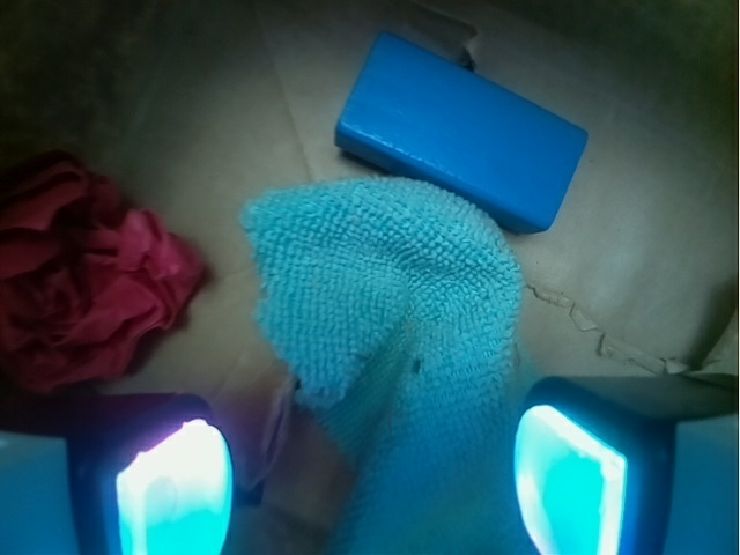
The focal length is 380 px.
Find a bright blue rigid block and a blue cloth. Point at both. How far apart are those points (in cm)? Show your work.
Bright blue rigid block: at (463, 128), depth ≈ 9.7 cm
Blue cloth: at (392, 313), depth ≈ 10.0 cm
Difference in the image plane ≈ 5.1 cm
Depth difference = 10.0 − 9.7 = 0.3 cm
Straight-line distance = √(difference in the image plane² + depth difference²) = √(5.1² + 0.3²) = 5.1 cm
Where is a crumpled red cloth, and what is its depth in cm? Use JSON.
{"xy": [87, 279], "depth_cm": 9.4}
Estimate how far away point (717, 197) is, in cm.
10.8
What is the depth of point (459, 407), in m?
0.091
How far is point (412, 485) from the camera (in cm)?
9.0
